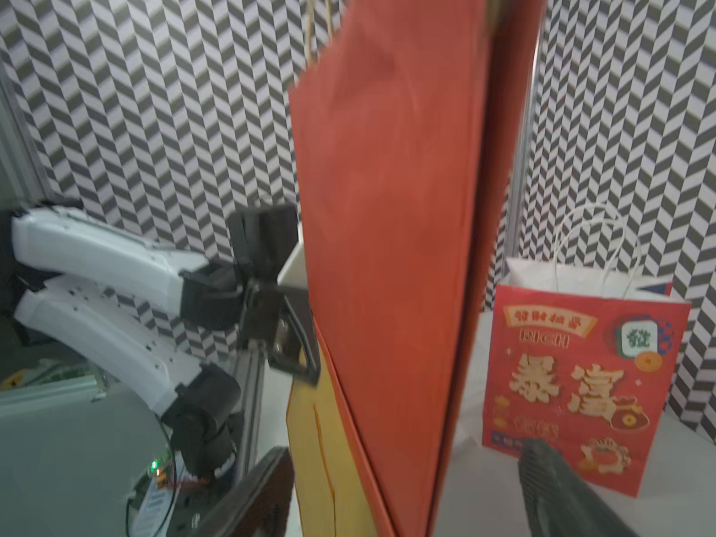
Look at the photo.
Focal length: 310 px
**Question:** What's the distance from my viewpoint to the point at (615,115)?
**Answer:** 52.8 centimeters

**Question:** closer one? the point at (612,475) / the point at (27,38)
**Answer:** the point at (612,475)

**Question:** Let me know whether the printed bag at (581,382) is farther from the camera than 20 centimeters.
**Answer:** yes

